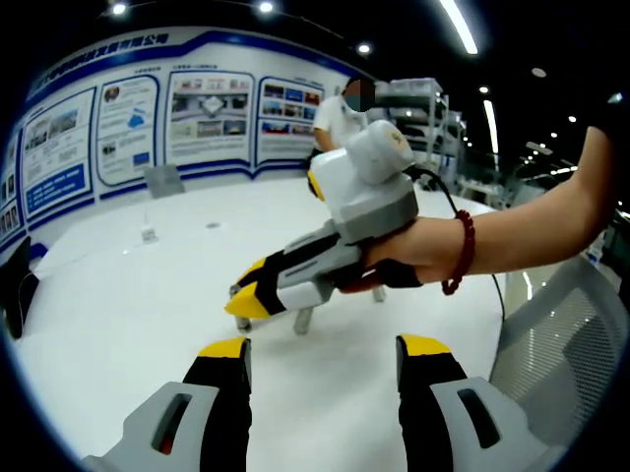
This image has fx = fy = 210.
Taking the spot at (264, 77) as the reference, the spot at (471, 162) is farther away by 234 cm.
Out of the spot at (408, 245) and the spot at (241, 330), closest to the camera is the spot at (408, 245).
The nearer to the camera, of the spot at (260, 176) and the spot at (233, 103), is the spot at (233, 103).
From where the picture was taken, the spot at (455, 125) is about 252 cm away.
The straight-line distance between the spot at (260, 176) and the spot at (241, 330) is 237 cm.
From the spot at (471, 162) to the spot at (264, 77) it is 517 cm.
